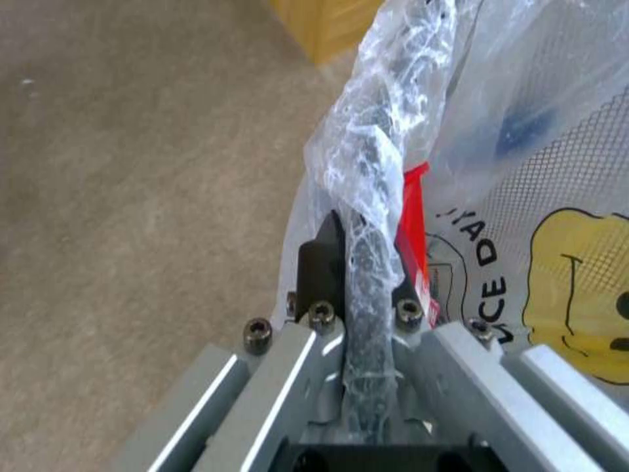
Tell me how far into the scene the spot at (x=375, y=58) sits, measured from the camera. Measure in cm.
13.3cm
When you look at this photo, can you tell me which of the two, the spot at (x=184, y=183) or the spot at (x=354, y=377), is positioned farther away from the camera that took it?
the spot at (x=184, y=183)
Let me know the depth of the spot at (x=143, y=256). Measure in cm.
49.6cm
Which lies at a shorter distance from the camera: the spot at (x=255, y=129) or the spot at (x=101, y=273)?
the spot at (x=101, y=273)
